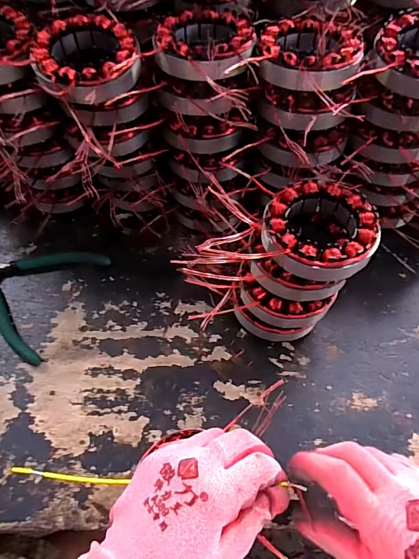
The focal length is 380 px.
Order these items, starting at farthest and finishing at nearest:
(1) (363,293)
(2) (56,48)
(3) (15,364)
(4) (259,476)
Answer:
(1) (363,293), (3) (15,364), (2) (56,48), (4) (259,476)

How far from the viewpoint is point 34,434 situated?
1.069 ft

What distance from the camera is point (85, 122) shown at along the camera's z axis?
326mm

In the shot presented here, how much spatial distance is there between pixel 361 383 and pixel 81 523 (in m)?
0.262

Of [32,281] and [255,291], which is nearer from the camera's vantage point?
[255,291]

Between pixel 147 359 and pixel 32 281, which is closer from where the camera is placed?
pixel 147 359

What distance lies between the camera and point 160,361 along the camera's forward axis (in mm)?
362

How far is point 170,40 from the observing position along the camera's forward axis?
0.306m

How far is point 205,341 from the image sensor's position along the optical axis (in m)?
0.373

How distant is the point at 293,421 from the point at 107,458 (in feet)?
0.526

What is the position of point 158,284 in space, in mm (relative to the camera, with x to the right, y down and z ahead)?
(-55, 5, 409)

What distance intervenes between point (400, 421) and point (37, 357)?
1.092ft

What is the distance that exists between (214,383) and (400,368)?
0.176 metres

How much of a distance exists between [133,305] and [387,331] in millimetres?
258

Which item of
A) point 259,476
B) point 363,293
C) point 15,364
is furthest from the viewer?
point 363,293

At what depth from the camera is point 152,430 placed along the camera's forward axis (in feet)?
1.070

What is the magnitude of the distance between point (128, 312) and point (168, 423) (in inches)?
4.65

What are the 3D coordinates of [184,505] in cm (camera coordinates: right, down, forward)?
(-1.5, 13.3, 22.4)

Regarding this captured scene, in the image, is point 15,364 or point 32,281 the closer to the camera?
point 15,364

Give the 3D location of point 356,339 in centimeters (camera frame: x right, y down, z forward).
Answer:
(14.6, 5.9, 37.6)

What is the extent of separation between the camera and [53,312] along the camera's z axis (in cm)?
39.0

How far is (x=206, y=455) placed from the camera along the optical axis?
0.807ft

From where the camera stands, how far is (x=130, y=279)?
413mm
